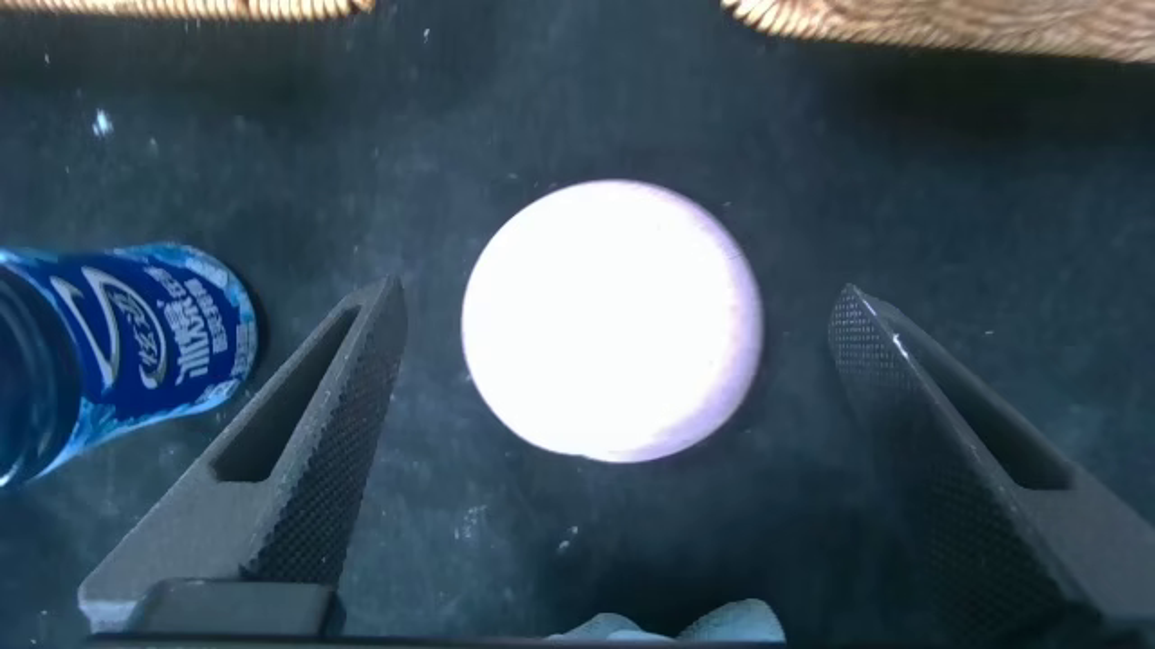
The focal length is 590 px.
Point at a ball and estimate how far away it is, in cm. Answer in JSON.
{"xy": [610, 309], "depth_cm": 11.6}
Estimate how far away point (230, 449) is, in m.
0.083
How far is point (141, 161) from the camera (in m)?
0.165
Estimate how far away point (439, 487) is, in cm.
17.4
